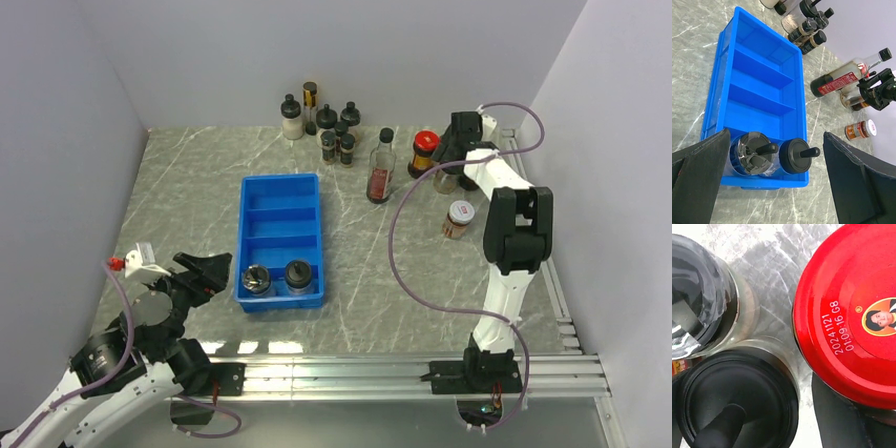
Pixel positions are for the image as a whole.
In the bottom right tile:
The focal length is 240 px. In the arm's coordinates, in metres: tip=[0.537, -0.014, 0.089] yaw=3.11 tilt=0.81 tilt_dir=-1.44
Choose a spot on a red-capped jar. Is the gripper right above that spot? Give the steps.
Red-capped jar: at (875, 305)
Going straight down, the gripper lands at: (751, 375)
Gap right in the image ~ 0.054 m
Gap up in the image ~ 0.037 m
Image right, in the arm's axes = (cos(yaw), sin(yaw)) = (cos(3.11), sin(3.11)) = (-1.000, 0.032)
Image up, in the arm's axes = (-sin(yaw), cos(yaw)) = (-0.032, -1.000)
Move = gap right * image right + gap up * image up = 0.054 * (-1.000, 0.032) + 0.037 * (-0.032, -1.000) = (-0.055, -0.035) m
Goal = tip + move = (0.537, -0.014) + (-0.055, -0.035) = (0.482, -0.049) m
Length of the move = sqrt((-0.055)**2 + (-0.035)**2) = 0.065 m
Lined up (within 0.02 m)? 0.065 >= 0.02, so no
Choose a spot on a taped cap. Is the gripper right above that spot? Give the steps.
Taped cap: at (677, 293)
Going straight down, the gripper lands at: (751, 375)
Gap right in the image ~ -0.026 m
Gap up in the image ~ 0.046 m
Image right, in the arm's axes = (cos(yaw), sin(yaw)) = (cos(3.11), sin(3.11)) = (-1.000, 0.032)
Image up, in the arm's axes = (-sin(yaw), cos(yaw)) = (-0.032, -1.000)
Move = gap right * image right + gap up * image up = -0.026 * (-1.000, 0.032) + 0.046 * (-0.032, -1.000) = (0.025, -0.047) m
Goal = tip + move = (0.537, -0.014) + (0.025, -0.047) = (0.562, -0.061) m
Length of the move = sqrt(0.025**2 + (-0.047)**2) = 0.053 m
Lined up (within 0.02 m)? 0.053 >= 0.02, so no
